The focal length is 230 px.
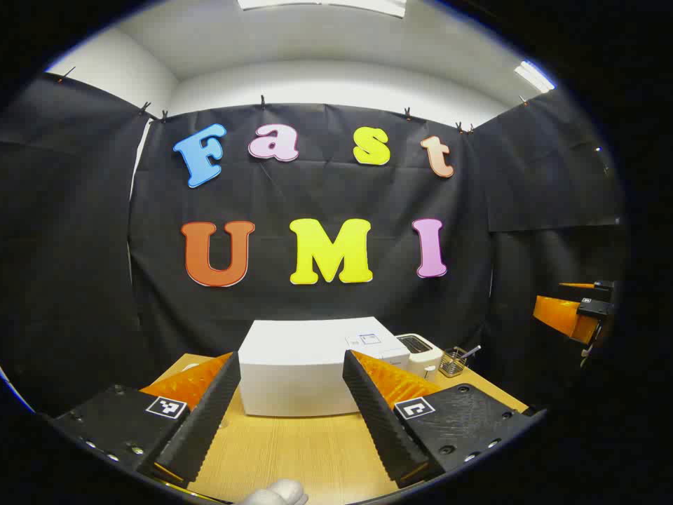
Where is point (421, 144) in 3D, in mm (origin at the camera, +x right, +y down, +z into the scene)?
(466, -621, 979)

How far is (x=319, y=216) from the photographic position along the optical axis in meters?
0.89

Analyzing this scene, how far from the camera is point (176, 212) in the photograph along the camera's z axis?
0.73 m

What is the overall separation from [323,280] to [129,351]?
92.3 cm

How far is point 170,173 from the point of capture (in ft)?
2.34

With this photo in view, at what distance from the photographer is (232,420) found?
0.37 meters

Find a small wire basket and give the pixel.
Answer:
[453, 362]

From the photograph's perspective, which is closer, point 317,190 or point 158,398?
point 158,398

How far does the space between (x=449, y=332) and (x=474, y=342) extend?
0.24 m

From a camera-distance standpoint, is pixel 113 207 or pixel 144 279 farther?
pixel 144 279

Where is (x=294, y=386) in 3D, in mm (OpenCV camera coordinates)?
(-77, 326, 393)

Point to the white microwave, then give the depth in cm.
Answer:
(301,369), 39.6 cm

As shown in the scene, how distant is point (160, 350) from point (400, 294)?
1113 mm

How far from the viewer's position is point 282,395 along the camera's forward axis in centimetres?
39.1

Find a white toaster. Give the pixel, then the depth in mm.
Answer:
(420, 353), 559 mm

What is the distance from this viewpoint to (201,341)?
72.7 centimetres

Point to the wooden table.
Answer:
[301,456]

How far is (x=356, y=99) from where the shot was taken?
0.94 meters

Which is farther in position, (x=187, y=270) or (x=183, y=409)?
(x=187, y=270)

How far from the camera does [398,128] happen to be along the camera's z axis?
983 mm

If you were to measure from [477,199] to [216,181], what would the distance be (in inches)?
49.23
